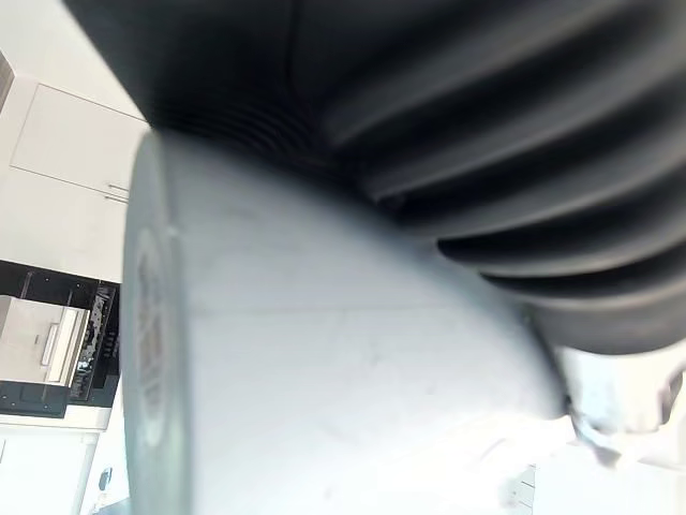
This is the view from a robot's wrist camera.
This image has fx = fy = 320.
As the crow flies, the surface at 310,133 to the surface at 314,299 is 31 mm.
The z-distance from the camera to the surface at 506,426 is 76 mm.
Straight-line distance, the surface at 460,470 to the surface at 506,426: 17 mm.
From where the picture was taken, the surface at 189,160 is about 57 mm away.
